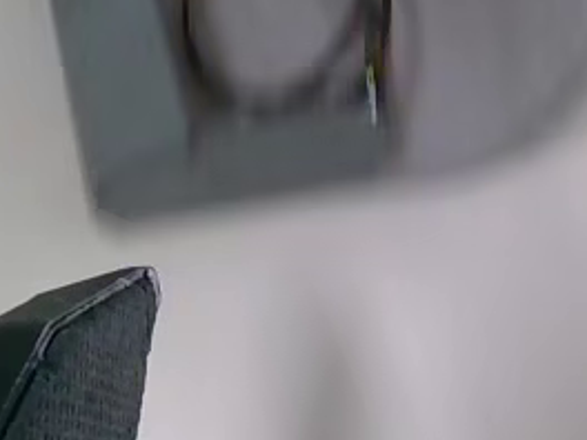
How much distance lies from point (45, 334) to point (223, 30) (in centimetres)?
14.6

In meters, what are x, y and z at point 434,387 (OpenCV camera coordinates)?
(0.028, 0.034, 0.174)

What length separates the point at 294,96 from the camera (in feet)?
0.665

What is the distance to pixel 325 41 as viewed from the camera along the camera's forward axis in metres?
0.212

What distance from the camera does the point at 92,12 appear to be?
175 mm

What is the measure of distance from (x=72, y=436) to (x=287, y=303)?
0.103 metres

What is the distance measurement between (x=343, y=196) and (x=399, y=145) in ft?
0.064

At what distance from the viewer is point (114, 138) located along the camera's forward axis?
16.4 cm

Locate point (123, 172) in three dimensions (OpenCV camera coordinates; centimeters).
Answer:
(-3.1, -0.9, 16.4)

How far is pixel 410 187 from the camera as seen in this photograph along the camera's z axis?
196mm

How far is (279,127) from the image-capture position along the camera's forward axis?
17.4 cm

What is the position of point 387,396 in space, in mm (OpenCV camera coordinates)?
(19, 35, 172)

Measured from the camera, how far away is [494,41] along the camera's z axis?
219 mm

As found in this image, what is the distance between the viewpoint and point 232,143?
168mm

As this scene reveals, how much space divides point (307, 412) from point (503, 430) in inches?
1.55

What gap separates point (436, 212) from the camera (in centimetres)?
19.4

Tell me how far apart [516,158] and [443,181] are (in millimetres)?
20
